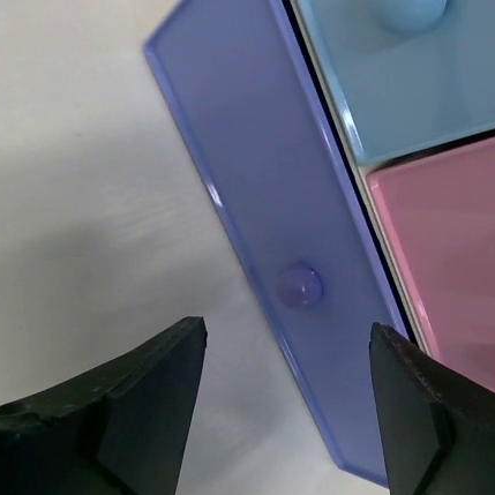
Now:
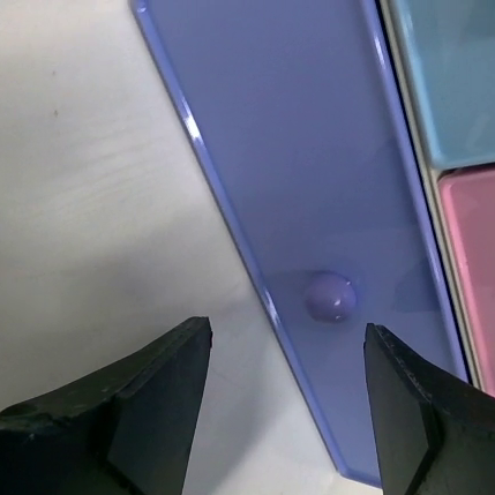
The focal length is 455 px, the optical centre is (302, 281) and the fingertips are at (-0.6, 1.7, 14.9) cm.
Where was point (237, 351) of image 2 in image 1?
[233, 344]
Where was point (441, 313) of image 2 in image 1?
[382, 295]
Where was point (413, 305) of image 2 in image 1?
[363, 290]
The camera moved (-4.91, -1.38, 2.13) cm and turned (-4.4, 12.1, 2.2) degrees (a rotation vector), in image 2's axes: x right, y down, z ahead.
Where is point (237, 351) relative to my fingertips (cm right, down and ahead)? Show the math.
Same point in image 1: (233, 344)
Lens distortion: small
With the camera's turn undone = (233, 344) rotated by (4.4, -12.1, -2.2) degrees = (133, 316)
Shift in x = 133 - 237 = -104 px
Pixels from centre = 133 - 302 = -169 px
Depth = (focal length · move right - pixels from centre · move ahead) / shift = (455 · (-4.91) - (-169) · 2.13) / (-104) = (-2234.05 - (-359.97)) / (-104) = -1874.08 / (-104) = 18.0 cm
Right of the camera = (x - centre x) · depth / focal length = (237 - 302) · 18.0 / 455 = -2.6 cm
Down from the camera = (y - centre y) · depth / focal length = (351 - 281) · 18.0 / 455 = 2.8 cm
Offset = (right, down, depth) - fingertips = (-2.6, 2.8, 18.0) - (-0.6, 1.7, 14.9) = (-2.0, 1.1, 3.1) cm
Between the fingers? no
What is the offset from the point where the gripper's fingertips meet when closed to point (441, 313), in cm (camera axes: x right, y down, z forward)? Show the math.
Same point in image 1: (382, 295)
Lens distortion: small
With the camera's turn undone = (382, 295) rotated by (4.4, -12.1, -2.2) degrees = (285, 259)
Shift in x = 285 - 441 = -156 px
Pixels from centre = 285 - 302 = -17 px
Depth = (focal length · move right - pixels from centre · move ahead) / shift = (455 · (-4.91) - (-17) · 2.13) / (-156) = (-2234.05 - (-36.21)) / (-156) = -2197.84 / (-156) = 14.1 cm
Right of the camera = (x - centre x) · depth / focal length = (441 - 302) · 14.1 / 455 = 4.3 cm
Down from the camera = (y - centre y) · depth / focal length = (313 - 281) · 14.1 / 455 = 1.0 cm
Offset = (right, down, depth) - fingertips = (4.3, 1.0, 14.1) - (-0.6, 1.7, 14.9) = (4.9, -0.7, -0.8) cm
Between the fingers? maybe
